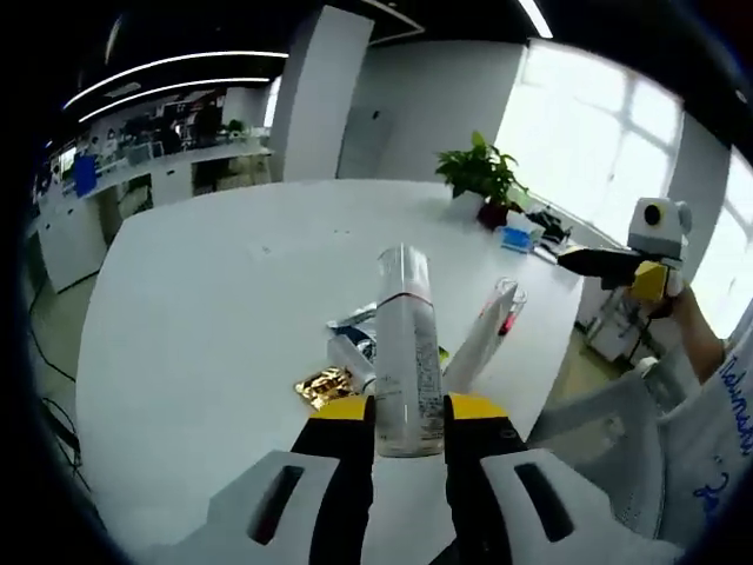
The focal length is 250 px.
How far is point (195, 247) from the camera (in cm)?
42.8
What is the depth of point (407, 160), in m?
2.627
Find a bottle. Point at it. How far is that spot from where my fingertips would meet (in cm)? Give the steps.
Where the fingertips would meet: pixel (395, 385), depth ≈ 12.4 cm
Bottle: pixel (406, 364), depth ≈ 11.3 cm
Forward = object depth − fingertip depth = 11.3 − 12.4 = -1.1 cm
Right of the fingertips ≈ 0.5 cm
Down from the fingertips ≈ -1.6 cm
Straight-line distance = √(forward² + right² + down²) = √((-1.1)² + 0.5² + (-1.6)²) = 2.0 cm
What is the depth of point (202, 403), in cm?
20.3
